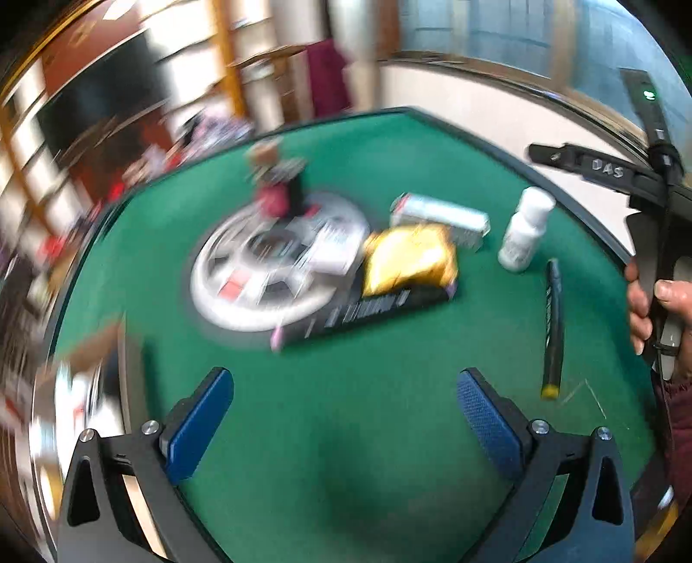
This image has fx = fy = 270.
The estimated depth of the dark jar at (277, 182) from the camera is 25.4 centimeters.
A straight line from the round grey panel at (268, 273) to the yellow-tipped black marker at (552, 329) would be 26.1 centimeters long.
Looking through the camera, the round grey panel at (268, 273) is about 24.6 centimeters away.
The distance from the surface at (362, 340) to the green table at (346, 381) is 3.4 centimeters.
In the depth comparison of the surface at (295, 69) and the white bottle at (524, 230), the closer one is the white bottle at (524, 230).
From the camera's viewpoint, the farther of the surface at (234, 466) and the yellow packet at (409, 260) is the yellow packet at (409, 260).
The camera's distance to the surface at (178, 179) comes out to 45.2 centimeters.
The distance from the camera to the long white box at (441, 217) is 23.6 centimeters.
